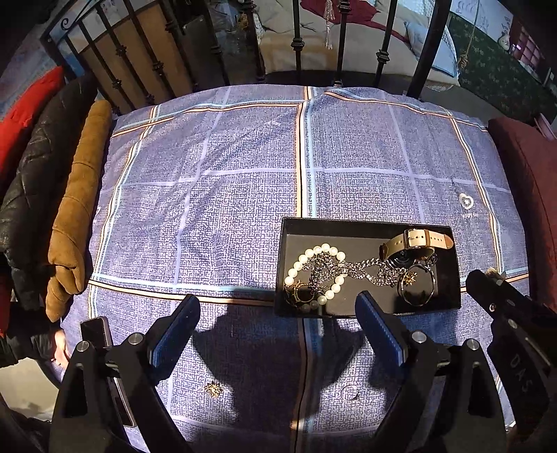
1. Looking at this photo, what's the depth of point [273, 104]?
Estimated at 32.1 centimeters.
2. distance from camera to point [284, 94]?
33.4 centimeters.
3. From this vantage point, how far off is point [237, 138]?
About 29.5 centimeters from the camera.
